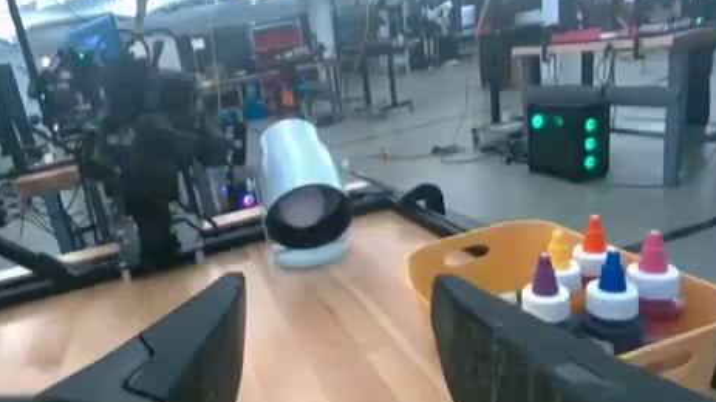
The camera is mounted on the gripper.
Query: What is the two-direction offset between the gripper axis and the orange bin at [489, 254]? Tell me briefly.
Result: It's 17.5 cm right and 14.2 cm down.
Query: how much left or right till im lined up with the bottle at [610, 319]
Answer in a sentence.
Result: To be in line with the bottle at [610, 319], the fingertips should slide 17.8 cm right.
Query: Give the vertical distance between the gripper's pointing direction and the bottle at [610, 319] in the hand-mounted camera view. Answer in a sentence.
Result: To bring the jaws onto the bottle at [610, 319] vertically in the wrist view, the gripper should travel 10.4 cm down.
